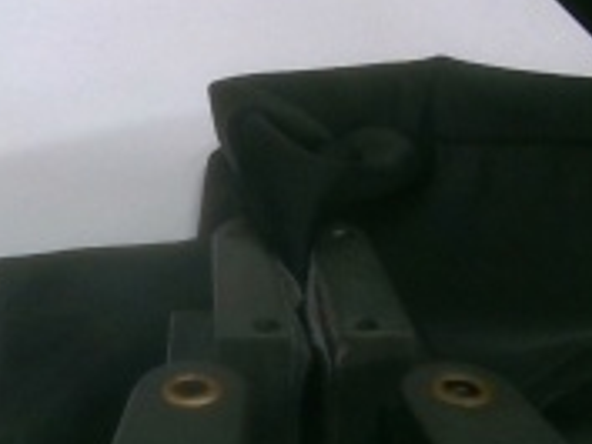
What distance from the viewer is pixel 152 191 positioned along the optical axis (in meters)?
0.29

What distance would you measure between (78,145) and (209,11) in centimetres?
13.3

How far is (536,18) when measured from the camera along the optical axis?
56.3 centimetres

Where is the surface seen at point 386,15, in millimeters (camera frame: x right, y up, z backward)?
(55, 130, -464)

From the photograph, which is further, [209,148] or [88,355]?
[209,148]

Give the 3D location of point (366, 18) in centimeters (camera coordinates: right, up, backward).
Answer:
(4.1, 12.4, -44.9)

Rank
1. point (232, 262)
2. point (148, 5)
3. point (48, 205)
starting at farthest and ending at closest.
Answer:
point (148, 5) > point (48, 205) > point (232, 262)

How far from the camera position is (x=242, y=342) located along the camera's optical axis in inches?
3.10

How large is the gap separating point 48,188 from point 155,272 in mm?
55

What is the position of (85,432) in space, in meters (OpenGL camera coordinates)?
(-0.062, -0.062, -0.206)

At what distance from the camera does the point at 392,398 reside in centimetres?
7.5

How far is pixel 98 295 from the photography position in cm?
23.6

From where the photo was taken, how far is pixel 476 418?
6.9 cm

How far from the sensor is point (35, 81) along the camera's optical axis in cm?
29.4

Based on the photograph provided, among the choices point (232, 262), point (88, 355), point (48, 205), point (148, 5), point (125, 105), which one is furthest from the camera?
point (148, 5)

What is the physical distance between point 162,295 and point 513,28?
387 millimetres

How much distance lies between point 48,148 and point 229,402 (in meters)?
0.23

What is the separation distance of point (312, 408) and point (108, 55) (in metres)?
0.28

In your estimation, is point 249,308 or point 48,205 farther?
point 48,205

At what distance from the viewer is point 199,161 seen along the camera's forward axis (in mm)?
310

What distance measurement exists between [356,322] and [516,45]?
1.570 ft

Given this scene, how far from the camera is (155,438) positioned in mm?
63
